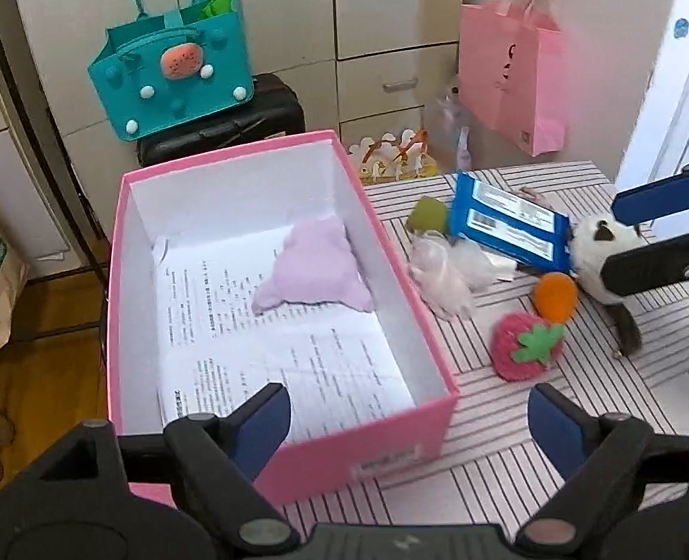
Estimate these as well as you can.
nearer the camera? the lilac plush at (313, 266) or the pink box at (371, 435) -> pink box
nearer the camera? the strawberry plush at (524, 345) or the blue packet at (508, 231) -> strawberry plush
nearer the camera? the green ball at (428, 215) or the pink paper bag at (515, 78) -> green ball
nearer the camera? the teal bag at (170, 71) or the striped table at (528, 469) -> striped table
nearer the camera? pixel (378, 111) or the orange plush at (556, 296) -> orange plush at (556, 296)
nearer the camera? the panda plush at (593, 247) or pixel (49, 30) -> panda plush at (593, 247)
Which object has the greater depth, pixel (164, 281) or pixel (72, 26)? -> pixel (72, 26)
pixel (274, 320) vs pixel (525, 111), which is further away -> pixel (525, 111)
